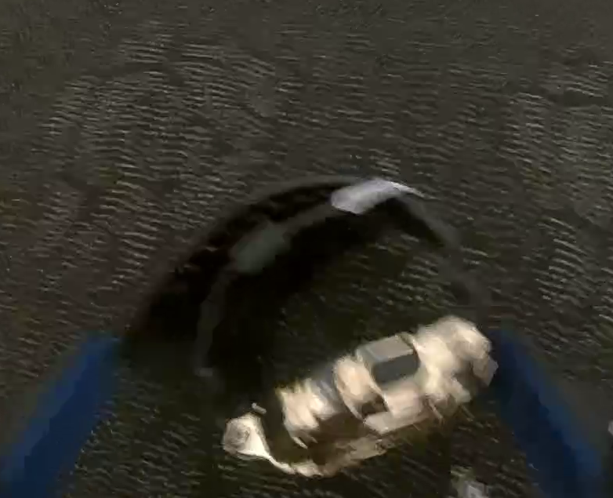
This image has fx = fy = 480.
Of point (x=383, y=234) and the black-strapped watch seen at (x=371, y=396), the more remote from the camera is point (x=383, y=234).
Of point (x=27, y=234) and point (x=95, y=473), the more remote from the camera is point (x=27, y=234).
Of point (x=373, y=238) and point (x=129, y=97), the more remote from the camera is point (x=129, y=97).
